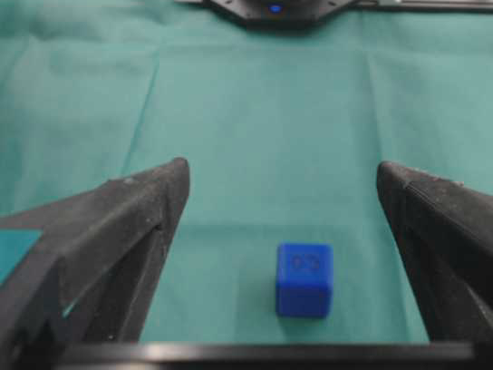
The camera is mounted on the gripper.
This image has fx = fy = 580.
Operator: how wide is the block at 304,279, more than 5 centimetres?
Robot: no
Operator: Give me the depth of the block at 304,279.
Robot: 400 millimetres
